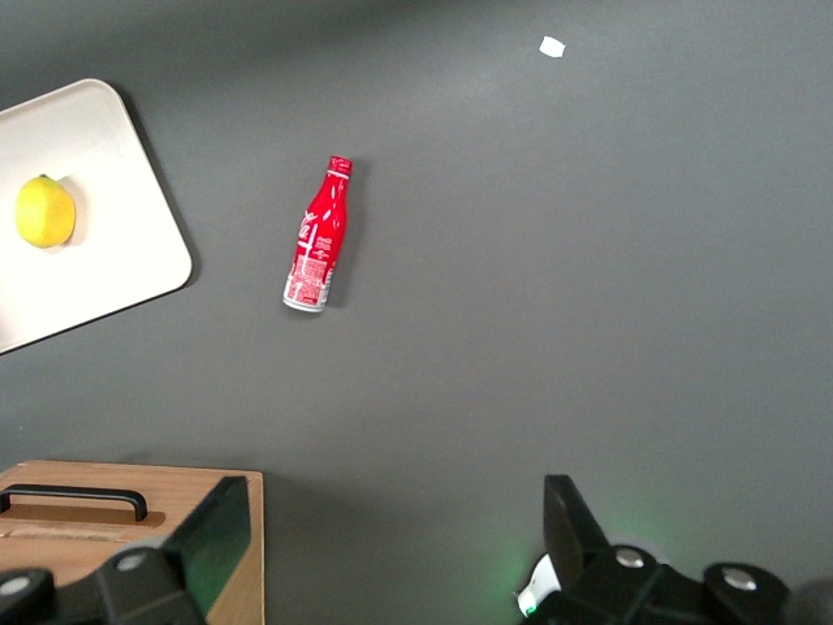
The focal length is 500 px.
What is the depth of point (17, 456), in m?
0.67
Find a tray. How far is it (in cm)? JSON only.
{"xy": [125, 257], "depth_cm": 62.9}
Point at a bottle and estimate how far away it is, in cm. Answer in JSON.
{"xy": [322, 231], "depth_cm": 59.2}
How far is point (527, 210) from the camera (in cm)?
62.6
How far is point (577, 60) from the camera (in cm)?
59.8
